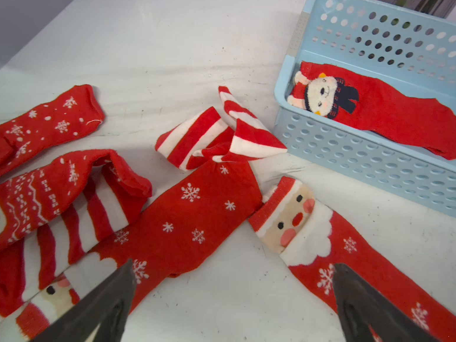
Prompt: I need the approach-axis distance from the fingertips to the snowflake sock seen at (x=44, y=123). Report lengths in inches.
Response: 6.8 in

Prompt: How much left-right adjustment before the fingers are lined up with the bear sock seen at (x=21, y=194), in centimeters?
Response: left: 21.4 cm

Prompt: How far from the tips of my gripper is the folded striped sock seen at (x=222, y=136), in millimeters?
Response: 169 mm

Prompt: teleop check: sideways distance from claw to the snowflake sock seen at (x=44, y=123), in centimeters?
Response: left: 23.5 cm

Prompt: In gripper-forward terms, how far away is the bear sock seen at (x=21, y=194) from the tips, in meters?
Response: 0.099 m

